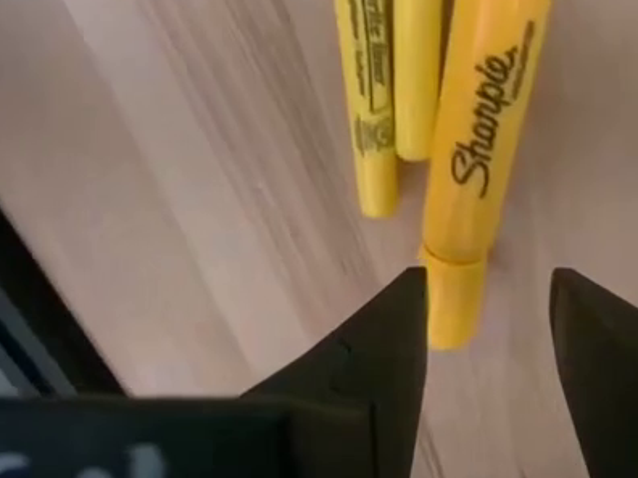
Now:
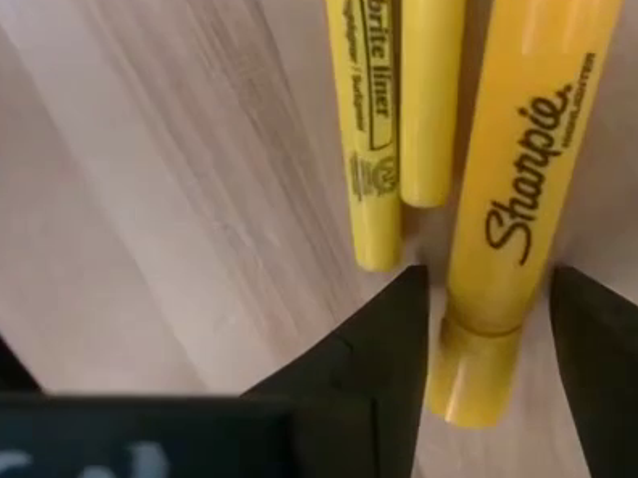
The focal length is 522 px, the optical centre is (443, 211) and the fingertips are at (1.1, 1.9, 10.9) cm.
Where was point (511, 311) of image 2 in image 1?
[476, 240]
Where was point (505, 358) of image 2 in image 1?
[472, 283]
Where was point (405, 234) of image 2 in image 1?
[400, 184]
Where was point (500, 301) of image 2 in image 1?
[465, 231]
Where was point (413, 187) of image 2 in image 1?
[406, 143]
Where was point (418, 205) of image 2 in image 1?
[410, 159]
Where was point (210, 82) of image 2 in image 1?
[242, 65]
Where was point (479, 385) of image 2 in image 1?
[451, 309]
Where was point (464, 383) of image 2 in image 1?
[439, 307]
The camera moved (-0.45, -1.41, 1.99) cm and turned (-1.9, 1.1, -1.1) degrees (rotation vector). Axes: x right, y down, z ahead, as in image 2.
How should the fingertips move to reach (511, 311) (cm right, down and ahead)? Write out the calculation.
Match in image 1: (476, 240)
Lens distortion: small
With the camera's turn undone = (476, 240) rotated by (1.9, -1.1, 1.1) degrees = (466, 223)
Disparity in y = 223 - 311 = -88 px
Pixels from centre = 223 - 211 = 12 px
Depth = (focal length · move down - pixels from centre · move ahead) / disparity = (522 · (-1.41) - 12 · 1.99) / (-88) = (-736.02 - 23.88) / (-88) = -759.9 / (-88) = 8.6 cm
Right of the camera = (x - centre x) · depth / focal length = (511 - 443) · 8.6 / 522 = 1.1 cm
Down from the camera = (y - centre y) · depth / focal length = (311 - 211) · 8.6 / 522 = 1.6 cm
From the fingertips = (right, down, depth) - fingertips = (1.1, 1.6, 8.6) - (1.1, 1.9, 10.9) = (0.0, -0.3, -2.3) cm
Between the fingers? yes
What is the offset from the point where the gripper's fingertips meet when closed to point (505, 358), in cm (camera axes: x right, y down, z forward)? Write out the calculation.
Match in image 1: (472, 283)
Lens distortion: small
With the camera's turn undone = (472, 283) rotated by (1.9, -1.1, 1.1) degrees = (461, 266)
Disparity in y = 266 - 358 = -92 px
Pixels from centre = 266 - 211 = 55 px
Depth = (focal length · move down - pixels from centre · move ahead) / disparity = (522 · (-1.41) - 55 · 1.99) / (-92) = (-736.02 - 109.45) / (-92) = -845.47 / (-92) = 9.2 cm
Right of the camera = (x - centre x) · depth / focal length = (505 - 443) · 9.2 / 522 = 1.1 cm
Down from the camera = (y - centre y) · depth / focal length = (358 - 211) · 9.2 / 522 = 2.6 cm
From the fingertips = (right, down, depth) - fingertips = (1.1, 2.6, 9.2) - (1.1, 1.9, 10.9) = (0.0, 0.7, -1.7) cm
Between the fingers? yes
